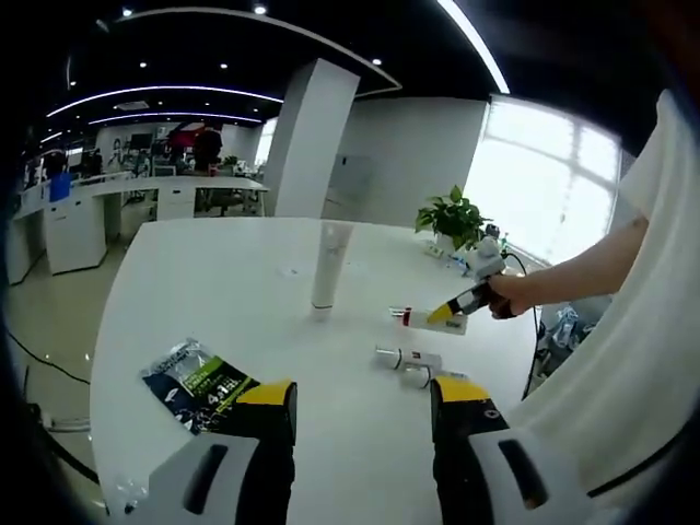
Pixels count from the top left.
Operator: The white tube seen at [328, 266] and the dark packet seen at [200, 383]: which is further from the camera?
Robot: the white tube
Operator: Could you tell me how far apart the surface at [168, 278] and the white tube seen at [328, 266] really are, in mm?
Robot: I'd say 381 millimeters.
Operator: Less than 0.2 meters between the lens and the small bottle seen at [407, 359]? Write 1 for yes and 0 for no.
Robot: 0
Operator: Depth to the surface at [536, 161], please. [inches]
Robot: 67.1 inches or so.
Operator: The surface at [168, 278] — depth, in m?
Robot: Roughly 0.390 meters.
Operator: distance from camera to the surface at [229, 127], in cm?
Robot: That's 454.7 centimeters.
